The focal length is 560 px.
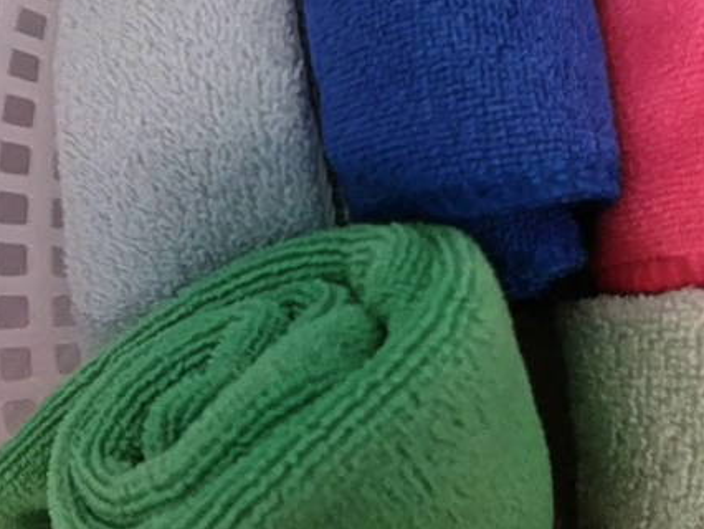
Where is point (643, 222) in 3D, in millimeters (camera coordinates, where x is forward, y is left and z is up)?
(74, -42, 6)

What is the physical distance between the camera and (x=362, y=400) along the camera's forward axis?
6.0 cm

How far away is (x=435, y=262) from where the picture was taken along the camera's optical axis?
67mm

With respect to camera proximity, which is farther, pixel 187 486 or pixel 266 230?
pixel 266 230

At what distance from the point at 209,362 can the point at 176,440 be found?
11mm

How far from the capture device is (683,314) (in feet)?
0.222

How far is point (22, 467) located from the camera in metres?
0.073

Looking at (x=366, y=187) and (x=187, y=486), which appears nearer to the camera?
(x=187, y=486)

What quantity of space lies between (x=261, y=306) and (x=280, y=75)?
0.038m

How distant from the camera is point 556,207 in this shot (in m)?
0.076

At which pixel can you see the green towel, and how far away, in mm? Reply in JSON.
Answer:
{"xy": [319, 428], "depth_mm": 60}

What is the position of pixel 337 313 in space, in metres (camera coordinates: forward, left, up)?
(0.068, 0.002, -0.006)

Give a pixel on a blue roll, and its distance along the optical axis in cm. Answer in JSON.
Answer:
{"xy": [451, 50], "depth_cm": 7.0}

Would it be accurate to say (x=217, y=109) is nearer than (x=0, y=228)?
Yes

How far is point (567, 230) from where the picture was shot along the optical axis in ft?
0.256

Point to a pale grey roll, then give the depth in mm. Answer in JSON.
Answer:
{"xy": [185, 83], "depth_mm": 86}

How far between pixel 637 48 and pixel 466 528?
7.3 centimetres

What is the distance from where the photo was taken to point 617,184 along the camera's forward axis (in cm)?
7.5

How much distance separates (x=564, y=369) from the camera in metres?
0.087
